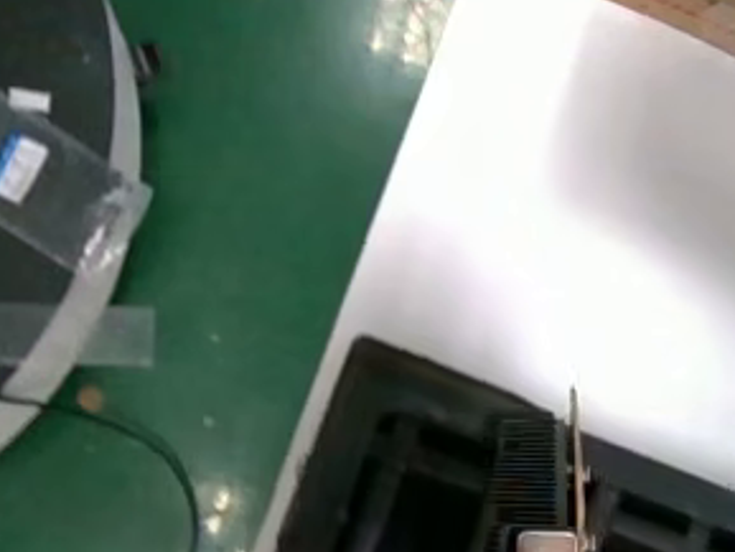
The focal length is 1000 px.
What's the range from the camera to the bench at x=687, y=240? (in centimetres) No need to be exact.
51
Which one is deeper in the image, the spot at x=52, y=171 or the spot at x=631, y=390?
spot at x=52, y=171
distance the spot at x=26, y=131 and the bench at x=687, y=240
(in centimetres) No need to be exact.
65
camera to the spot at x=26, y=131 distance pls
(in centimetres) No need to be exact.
95
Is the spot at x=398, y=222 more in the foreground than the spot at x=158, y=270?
yes
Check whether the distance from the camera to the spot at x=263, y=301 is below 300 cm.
yes
